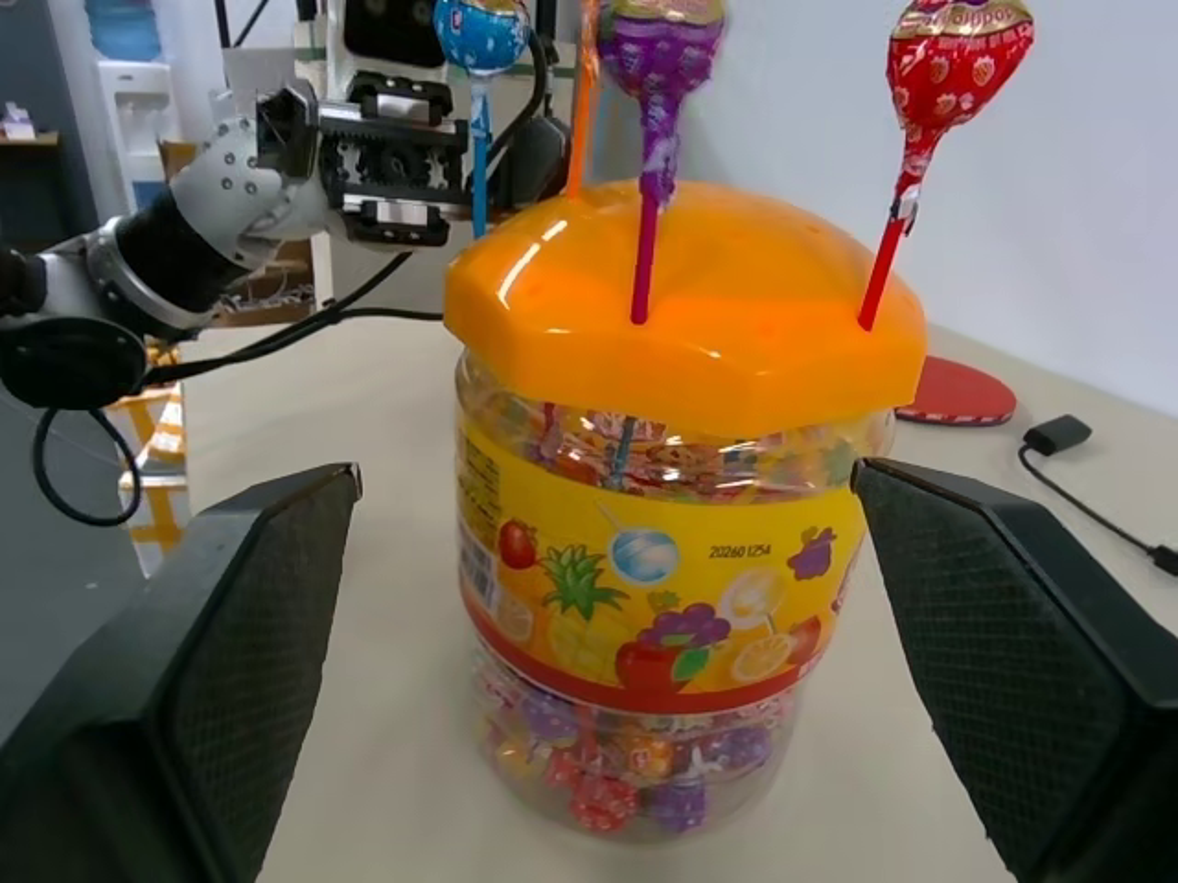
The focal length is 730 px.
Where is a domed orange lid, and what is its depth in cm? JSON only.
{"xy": [750, 348], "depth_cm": 15.4}
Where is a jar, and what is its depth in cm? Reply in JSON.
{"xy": [659, 519], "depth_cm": 17.6}
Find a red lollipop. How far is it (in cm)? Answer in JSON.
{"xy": [954, 50], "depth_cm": 14.0}
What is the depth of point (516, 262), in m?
0.177
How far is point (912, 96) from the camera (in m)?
0.147
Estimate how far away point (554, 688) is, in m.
0.216
